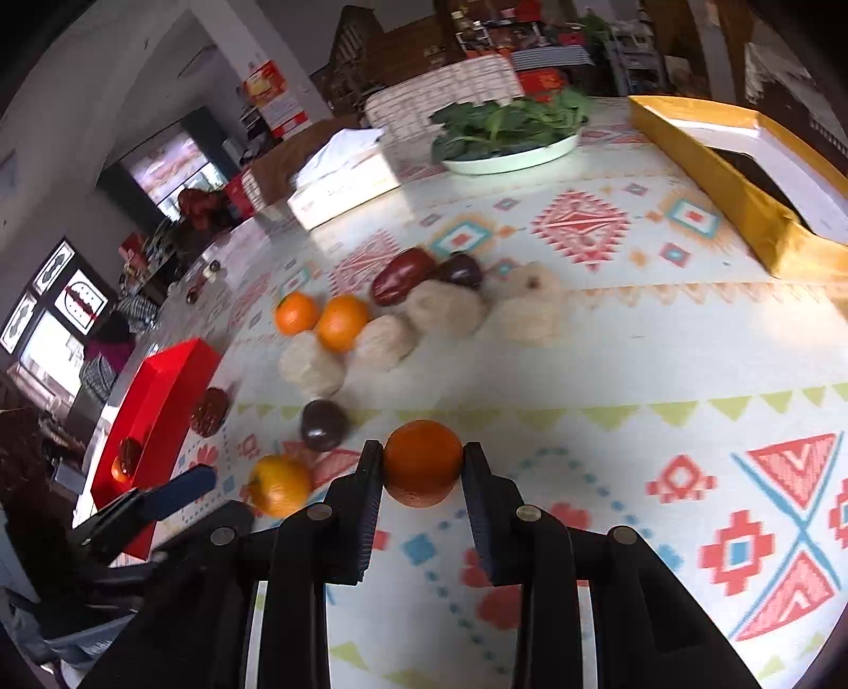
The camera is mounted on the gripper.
From the camera's viewpoint, the closer of the dark round fruit at pixel column 325, row 424 and the dark brown date at pixel column 411, row 266 is the dark round fruit.
The camera is separated from the tissue box by 14 inches.
The width of the dark round fruit at pixel column 325, row 424 is 1 inch.
